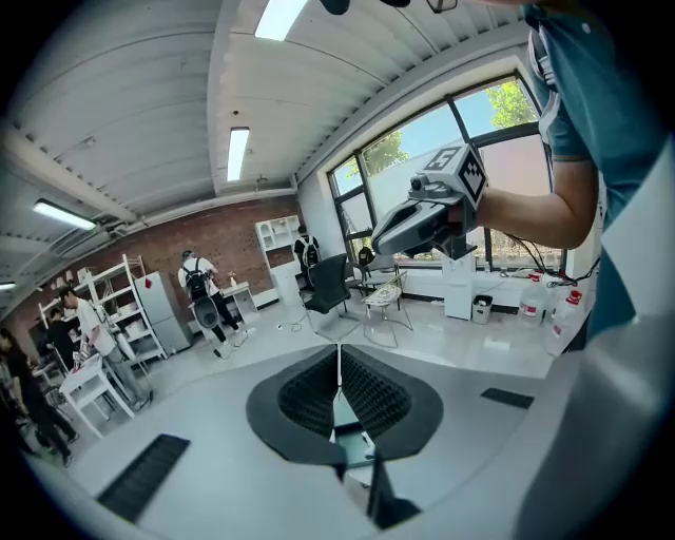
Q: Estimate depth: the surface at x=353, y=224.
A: Approximately 4.05 m.
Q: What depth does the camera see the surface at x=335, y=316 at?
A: Approximately 2.85 m.
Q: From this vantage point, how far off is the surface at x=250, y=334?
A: Approximately 2.80 m.
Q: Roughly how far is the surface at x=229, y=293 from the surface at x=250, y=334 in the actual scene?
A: Approximately 1.17 m.
